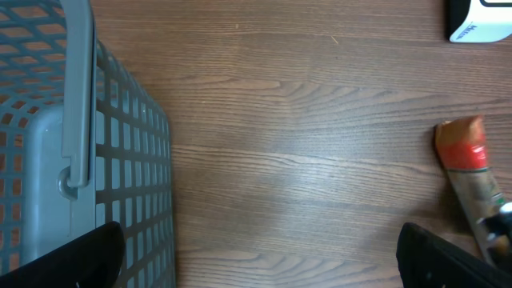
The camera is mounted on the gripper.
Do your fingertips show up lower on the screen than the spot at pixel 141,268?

No.

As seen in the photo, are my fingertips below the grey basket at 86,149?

Yes.

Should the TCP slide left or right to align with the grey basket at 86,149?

Easy: left.

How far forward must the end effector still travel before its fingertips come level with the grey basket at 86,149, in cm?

7.5cm more.

